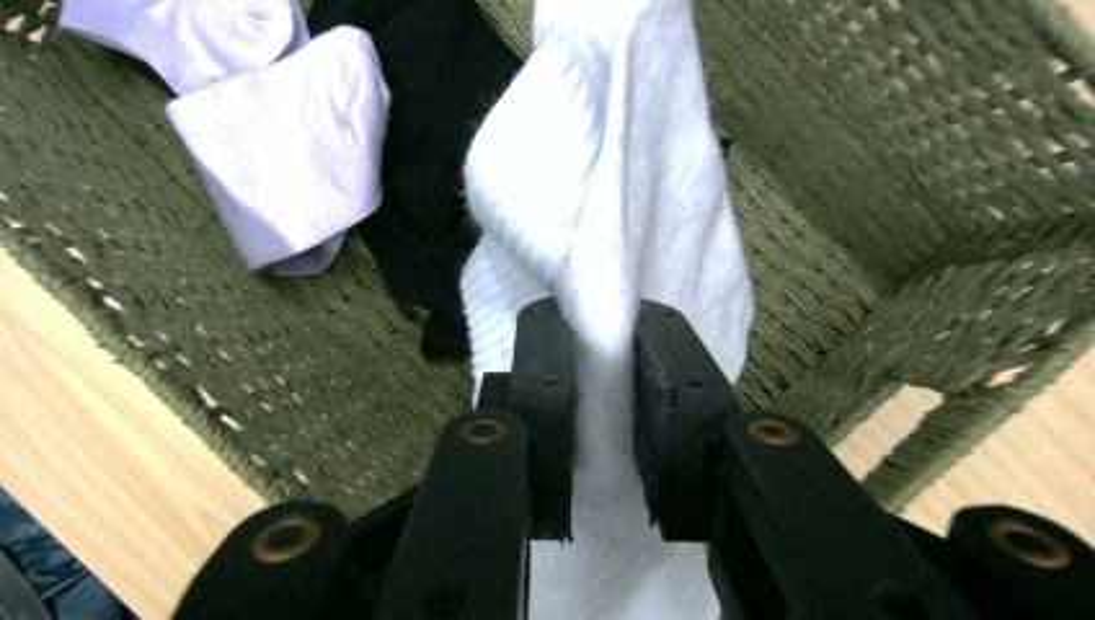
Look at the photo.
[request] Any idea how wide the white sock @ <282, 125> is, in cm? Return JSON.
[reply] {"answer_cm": 8.2}
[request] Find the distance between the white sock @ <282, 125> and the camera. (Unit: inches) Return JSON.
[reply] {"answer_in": 9.5}
